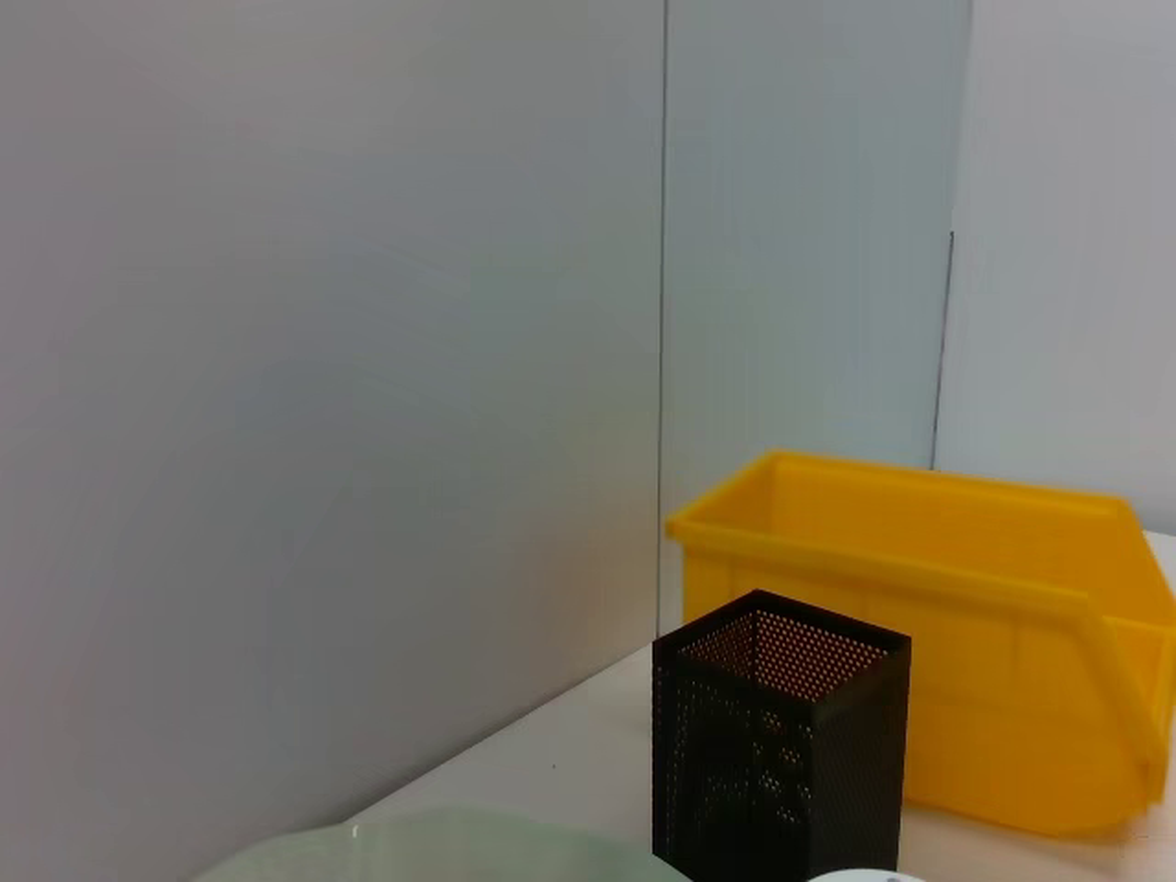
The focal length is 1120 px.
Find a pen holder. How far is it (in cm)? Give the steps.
Position in the image: (781, 761)
Endpoints: (653, 735), (906, 735)
Size in pixels = 906 - 653 = 253 px
Physical size ≈ 9.7 cm
Distance from the camera = focal length * physical size / size in pixels = 1120 * 9.7 / 253 = 42.9 cm
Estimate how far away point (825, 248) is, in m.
0.767
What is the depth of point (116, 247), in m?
0.380
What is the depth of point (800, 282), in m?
0.747
